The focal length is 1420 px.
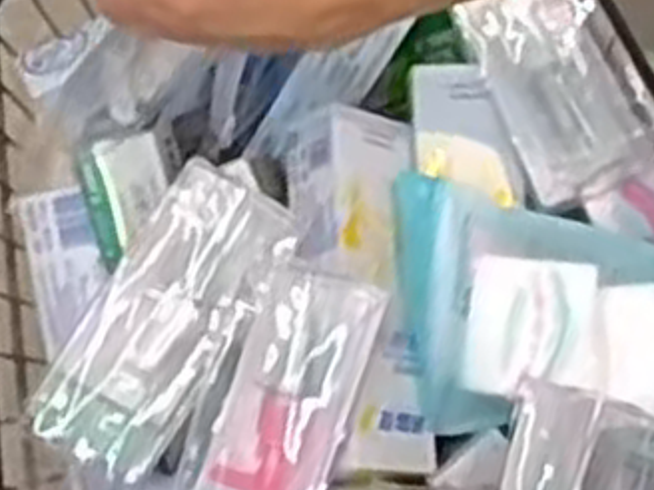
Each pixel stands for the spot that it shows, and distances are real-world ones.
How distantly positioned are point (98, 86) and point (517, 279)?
0.718 ft

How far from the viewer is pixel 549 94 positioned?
70.7cm

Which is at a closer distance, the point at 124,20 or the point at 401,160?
the point at 124,20

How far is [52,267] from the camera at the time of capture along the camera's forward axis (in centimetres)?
75.6

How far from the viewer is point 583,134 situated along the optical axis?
70.2 centimetres

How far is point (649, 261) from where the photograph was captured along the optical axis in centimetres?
68.1

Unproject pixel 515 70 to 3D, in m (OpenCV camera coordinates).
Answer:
(0.095, -0.088, 0.713)

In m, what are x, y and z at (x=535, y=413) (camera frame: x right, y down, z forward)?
(0.094, 0.077, 0.640)

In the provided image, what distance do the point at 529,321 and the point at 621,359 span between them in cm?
4.8

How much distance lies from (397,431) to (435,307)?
2.58 inches

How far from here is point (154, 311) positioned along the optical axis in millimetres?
677

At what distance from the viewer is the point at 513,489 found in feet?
2.11

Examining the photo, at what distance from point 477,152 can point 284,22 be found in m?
0.19

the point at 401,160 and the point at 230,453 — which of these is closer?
the point at 230,453

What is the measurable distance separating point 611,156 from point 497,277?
8.3 cm

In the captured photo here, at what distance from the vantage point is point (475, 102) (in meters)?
0.73

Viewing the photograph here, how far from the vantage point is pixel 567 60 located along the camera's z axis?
0.70 m

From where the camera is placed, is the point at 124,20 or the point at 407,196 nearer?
the point at 124,20

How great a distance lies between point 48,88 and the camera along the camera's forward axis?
2.499ft

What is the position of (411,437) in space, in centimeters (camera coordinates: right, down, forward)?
(4.1, 9.4, 69.2)

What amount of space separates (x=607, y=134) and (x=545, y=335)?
0.344ft
